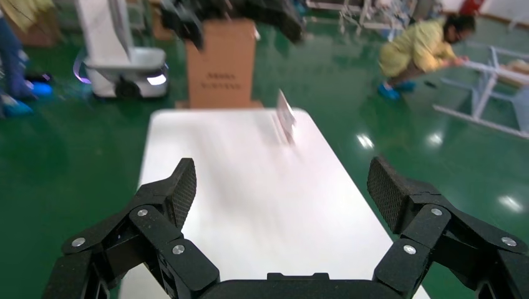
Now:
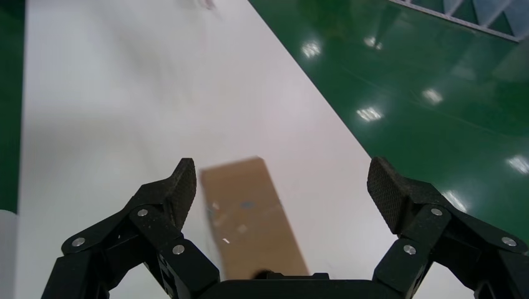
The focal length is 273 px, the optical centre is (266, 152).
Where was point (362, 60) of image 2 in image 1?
[428, 170]
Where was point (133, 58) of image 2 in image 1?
[222, 193]
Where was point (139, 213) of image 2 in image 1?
on the gripper
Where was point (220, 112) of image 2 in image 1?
[299, 264]
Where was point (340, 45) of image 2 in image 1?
[404, 153]
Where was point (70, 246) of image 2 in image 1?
on the gripper
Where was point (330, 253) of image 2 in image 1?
out of view
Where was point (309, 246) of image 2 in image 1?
out of view
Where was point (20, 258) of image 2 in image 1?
out of view
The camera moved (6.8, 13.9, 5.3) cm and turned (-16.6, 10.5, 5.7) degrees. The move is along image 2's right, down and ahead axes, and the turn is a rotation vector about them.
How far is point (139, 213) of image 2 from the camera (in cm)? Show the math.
Same point in image 1: it moves with the camera, so can't triangulate
Depth by eye ≈ 9.9 cm
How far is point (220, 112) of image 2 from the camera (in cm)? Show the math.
Same point in image 1: (299, 264)
Lens distortion: small
With the camera's turn undone = (299, 264) rotated by (16.6, -10.5, -5.7) degrees = (254, 178)
Shift in y = 178 − 112 = 66 px
Pixels from centre = 178 − 152 = 26 px
Depth = (focal length × move down − pixels from centre × move ahead) / shift = (273 × 13.9 − 26 × 5.3) / 66 = (3794.7 − 137.8) / 66 = 3656.9 / 66 = 55.4 cm
